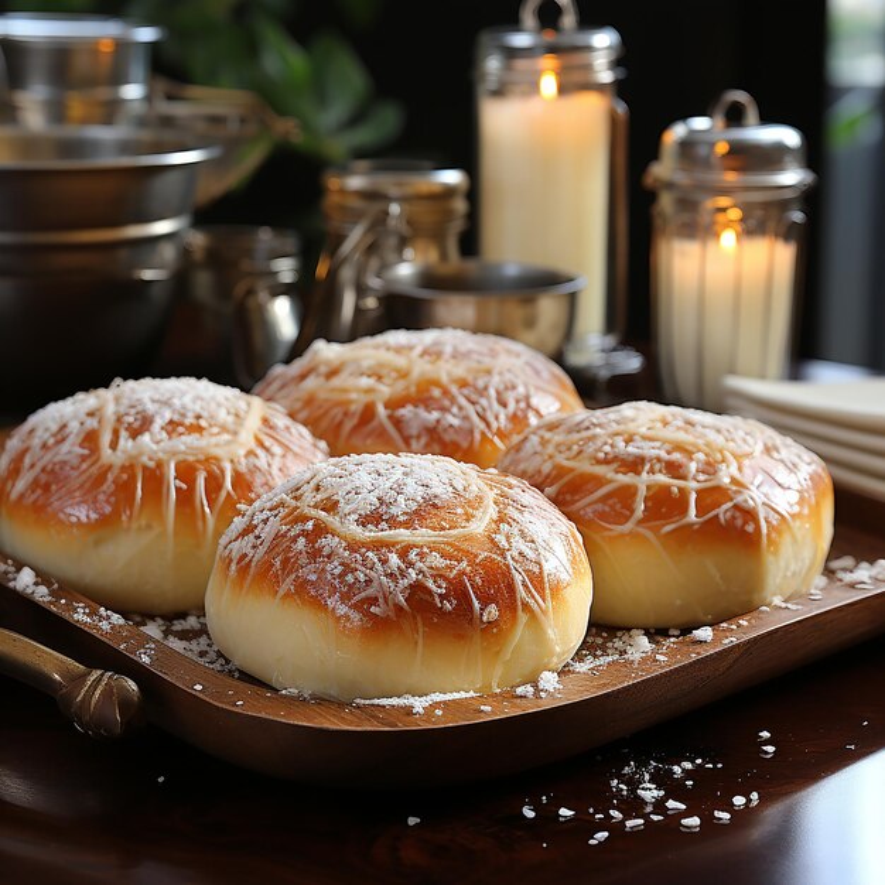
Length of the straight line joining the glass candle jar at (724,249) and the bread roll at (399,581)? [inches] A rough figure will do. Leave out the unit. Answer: 14
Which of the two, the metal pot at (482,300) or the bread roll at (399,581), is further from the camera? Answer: metal pot
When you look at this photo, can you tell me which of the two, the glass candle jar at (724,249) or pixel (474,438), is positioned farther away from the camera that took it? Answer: glass candle jar at (724,249)
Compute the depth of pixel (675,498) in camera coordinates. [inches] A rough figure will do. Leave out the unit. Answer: 29
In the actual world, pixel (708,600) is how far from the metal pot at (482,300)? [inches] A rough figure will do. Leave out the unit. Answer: 9
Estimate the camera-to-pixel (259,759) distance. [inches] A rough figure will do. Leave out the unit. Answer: 26
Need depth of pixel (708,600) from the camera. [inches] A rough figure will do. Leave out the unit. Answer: 29
